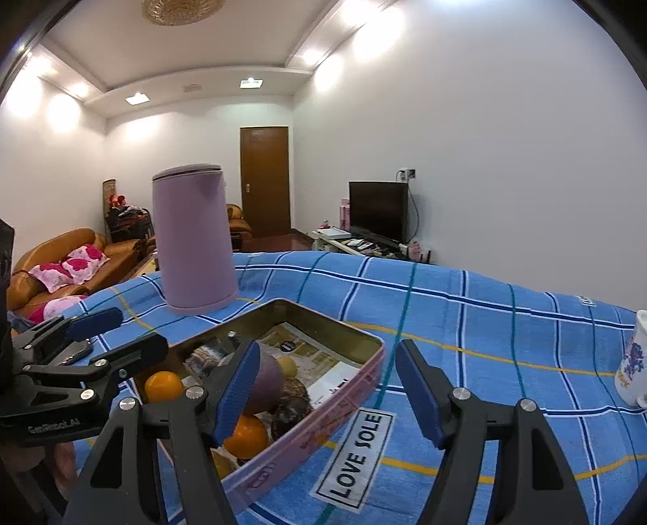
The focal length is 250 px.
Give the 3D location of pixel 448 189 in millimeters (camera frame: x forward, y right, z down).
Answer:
(1388, 784, -572)

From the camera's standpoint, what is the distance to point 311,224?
145.22 inches

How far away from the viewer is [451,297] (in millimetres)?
308

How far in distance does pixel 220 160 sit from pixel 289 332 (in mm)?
4309

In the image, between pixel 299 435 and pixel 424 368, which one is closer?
pixel 424 368

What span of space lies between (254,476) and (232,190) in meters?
4.396

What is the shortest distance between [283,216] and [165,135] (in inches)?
106.44

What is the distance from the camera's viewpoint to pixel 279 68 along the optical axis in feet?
8.601

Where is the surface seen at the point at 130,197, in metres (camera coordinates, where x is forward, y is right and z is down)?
(3.115, -3.363, -1.384)

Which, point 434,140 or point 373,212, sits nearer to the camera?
point 434,140

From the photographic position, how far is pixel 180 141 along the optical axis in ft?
10.580

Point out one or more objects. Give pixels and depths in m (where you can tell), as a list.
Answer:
- orange sofa [61,263]
- wooden door [265,182]: 4.056 m
- blue checked cloth [485,319]: 0.272 m
- television [378,212]: 1.909 m

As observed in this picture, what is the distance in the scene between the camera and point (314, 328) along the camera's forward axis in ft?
0.911

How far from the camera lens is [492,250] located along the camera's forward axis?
1.173 m

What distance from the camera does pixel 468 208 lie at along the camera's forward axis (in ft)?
4.184

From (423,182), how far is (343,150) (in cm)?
126.7

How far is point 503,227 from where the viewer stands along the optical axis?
42.64 inches

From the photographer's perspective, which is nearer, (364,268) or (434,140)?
(364,268)
